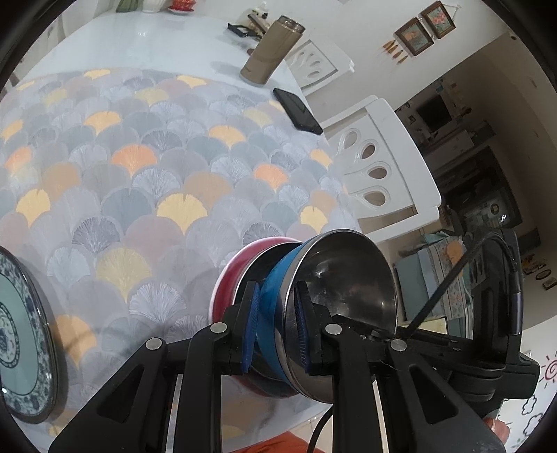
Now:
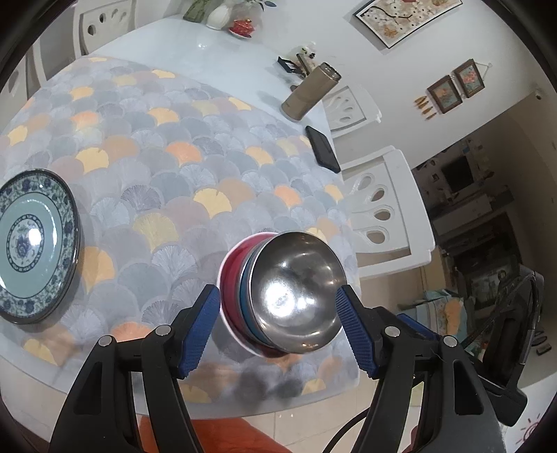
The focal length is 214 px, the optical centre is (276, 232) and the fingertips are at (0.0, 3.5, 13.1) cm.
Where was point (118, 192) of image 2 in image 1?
[68, 237]
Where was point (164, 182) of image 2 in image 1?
[118, 204]
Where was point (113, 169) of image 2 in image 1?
[58, 210]
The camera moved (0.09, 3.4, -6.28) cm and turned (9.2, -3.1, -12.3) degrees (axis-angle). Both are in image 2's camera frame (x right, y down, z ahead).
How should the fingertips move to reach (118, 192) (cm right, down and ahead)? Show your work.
Same point in image 1: (68, 237)
Lens distortion: too large to triangulate
Depth by eye ≈ 20.9 cm
Right of the camera ≈ -19.5 cm
Down from the camera ≈ -5.0 cm
Offset = (right, down, depth) − fingertips = (-19.5, -5.0, 20.9) − (0.0, 3.5, 13.1) = (-19.5, -8.5, 7.8) cm
Between the fingers? no
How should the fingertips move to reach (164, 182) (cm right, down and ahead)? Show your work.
Same point in image 1: (118, 204)
Lens distortion: too large to triangulate
Depth by eye ≈ 25.3 cm
Right of the camera ≈ -14.9 cm
Down from the camera ≈ -6.7 cm
Offset = (right, down, depth) − fingertips = (-14.9, -6.7, 25.3) − (0.0, 3.5, 13.1) = (-14.9, -10.2, 12.2) cm
Between the fingers? no
